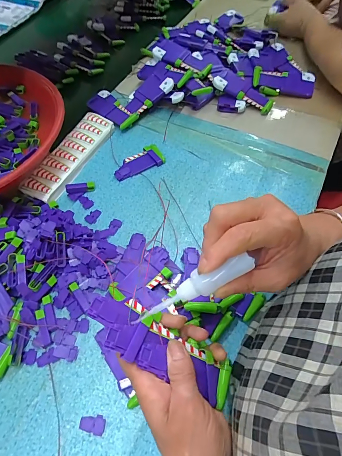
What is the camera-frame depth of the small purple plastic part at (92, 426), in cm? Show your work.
Edge pixels: (79, 425), (105, 425)
True size across the line of sight ≈ 2.8 cm
Apparent size = 105 - 79 = 26 px
Focal length ≈ 290 px
Depth = focal length * true size / apparent size = 290 * 2.8 / 26 = 31.2 cm
